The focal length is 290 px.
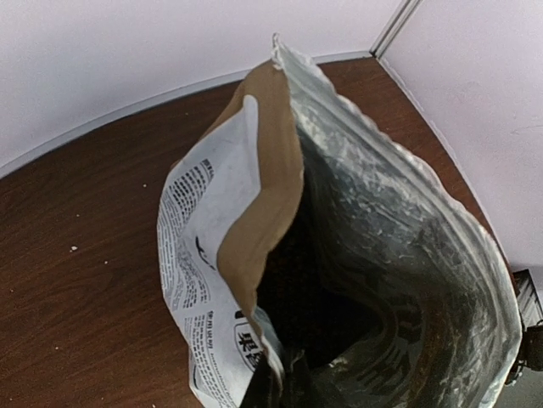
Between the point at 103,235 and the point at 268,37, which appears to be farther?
the point at 268,37

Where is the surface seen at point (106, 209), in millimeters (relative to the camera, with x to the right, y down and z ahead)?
(-246, -4, 358)

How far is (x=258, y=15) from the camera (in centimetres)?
40.4

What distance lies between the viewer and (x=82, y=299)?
0.309 meters

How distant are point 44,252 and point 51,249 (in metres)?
0.013

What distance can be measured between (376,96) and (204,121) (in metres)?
0.384

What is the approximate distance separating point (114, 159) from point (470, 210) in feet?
2.308

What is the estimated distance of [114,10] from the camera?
0.264m

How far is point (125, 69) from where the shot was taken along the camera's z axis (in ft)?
1.188

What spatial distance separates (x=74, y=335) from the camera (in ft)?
0.948

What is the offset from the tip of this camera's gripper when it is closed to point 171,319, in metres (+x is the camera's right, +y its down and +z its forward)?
(-0.139, 0.085, 0.241)

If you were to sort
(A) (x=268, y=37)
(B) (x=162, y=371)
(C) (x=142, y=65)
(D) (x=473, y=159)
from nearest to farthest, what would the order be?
(B) (x=162, y=371), (C) (x=142, y=65), (A) (x=268, y=37), (D) (x=473, y=159)

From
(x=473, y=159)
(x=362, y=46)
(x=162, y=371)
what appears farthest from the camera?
(x=362, y=46)

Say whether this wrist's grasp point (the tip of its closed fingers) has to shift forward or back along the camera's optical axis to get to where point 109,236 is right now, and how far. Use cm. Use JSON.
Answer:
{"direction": "forward", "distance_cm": 25.4}

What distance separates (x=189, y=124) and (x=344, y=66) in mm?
387

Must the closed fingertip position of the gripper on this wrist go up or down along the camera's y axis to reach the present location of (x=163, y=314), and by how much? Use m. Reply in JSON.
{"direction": "down", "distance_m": 0.078}

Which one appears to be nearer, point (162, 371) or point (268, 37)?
point (162, 371)

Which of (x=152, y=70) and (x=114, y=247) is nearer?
(x=114, y=247)

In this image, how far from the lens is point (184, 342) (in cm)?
32.8

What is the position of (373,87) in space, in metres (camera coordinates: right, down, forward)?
(0.218, -0.285, 0.589)

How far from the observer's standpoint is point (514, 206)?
52.3cm

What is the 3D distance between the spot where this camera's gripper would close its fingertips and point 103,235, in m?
0.352

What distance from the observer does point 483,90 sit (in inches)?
19.10

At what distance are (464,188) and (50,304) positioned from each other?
2.649 feet

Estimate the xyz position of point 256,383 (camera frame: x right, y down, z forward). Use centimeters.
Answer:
(-0.6, 4.7, 6.8)

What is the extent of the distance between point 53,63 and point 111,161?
0.177m

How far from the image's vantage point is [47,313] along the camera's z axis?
28.6 centimetres
